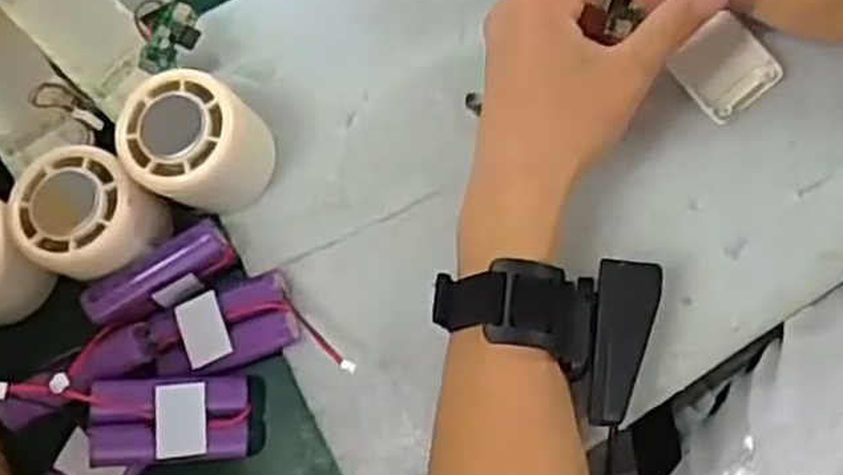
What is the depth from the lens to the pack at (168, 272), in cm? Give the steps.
Edge pixels: (88, 319), (227, 237)
Real size parallel to the image plane: about 7.4 cm
Size in pixels = sqrt((227 - 88)^2 + (319 - 237)^2) = 161 px
Focal length: about 900 px
Depth = focal length * real size / size in pixels = 900 * 7.4 / 161 = 41.4 cm
